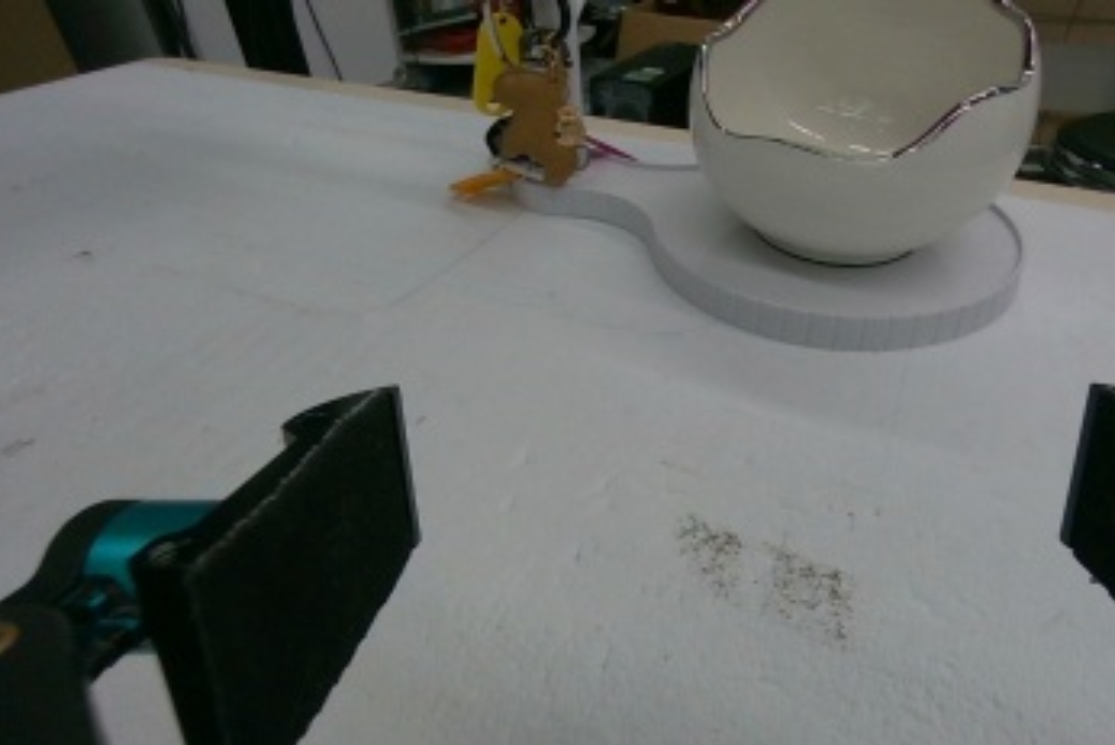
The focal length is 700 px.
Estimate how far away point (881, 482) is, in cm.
21.6
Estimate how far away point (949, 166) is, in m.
0.24
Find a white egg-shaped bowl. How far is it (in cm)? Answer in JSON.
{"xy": [865, 98], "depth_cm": 32.2}
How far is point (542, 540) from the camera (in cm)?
19.8
